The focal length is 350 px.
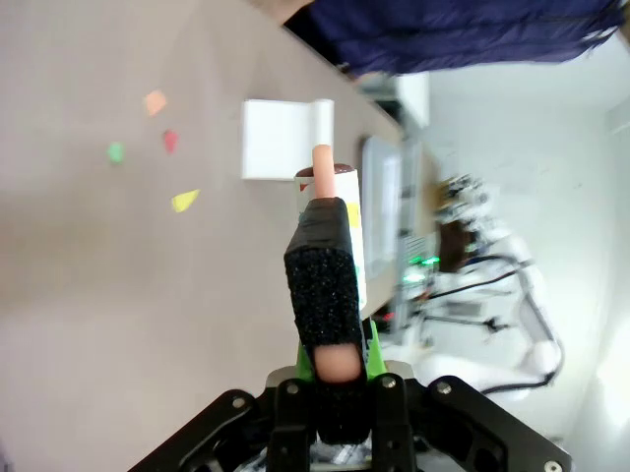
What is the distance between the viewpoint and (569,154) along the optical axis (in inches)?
123.47

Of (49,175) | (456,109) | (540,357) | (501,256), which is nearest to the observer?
(49,175)

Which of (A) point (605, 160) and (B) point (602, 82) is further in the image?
(A) point (605, 160)

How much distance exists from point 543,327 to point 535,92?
3396 mm

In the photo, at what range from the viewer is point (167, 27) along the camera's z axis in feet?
0.941

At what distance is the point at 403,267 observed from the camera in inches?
88.68

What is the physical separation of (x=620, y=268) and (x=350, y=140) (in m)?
3.469

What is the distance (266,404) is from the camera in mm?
104

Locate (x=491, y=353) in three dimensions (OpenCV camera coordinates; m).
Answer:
(1.970, 1.156, 3.714)

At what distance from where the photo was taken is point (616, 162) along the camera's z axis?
2776mm

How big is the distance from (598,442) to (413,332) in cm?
232.5

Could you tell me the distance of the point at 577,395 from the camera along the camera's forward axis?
3131 millimetres

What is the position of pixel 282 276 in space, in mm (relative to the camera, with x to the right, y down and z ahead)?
(-63, 36, 555)

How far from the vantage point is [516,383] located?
34.80 inches

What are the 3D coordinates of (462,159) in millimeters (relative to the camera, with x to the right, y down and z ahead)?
(1612, -1088, 3790)

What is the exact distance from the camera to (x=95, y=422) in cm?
26.2

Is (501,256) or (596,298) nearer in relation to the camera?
(501,256)

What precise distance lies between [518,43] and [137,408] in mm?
789

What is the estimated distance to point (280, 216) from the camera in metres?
0.530

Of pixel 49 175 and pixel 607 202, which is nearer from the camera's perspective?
pixel 49 175

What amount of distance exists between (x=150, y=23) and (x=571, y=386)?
454.5 cm

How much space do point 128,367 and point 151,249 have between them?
0.391 ft

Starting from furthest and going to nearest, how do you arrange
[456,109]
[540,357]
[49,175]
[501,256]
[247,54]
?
[456,109], [501,256], [540,357], [247,54], [49,175]
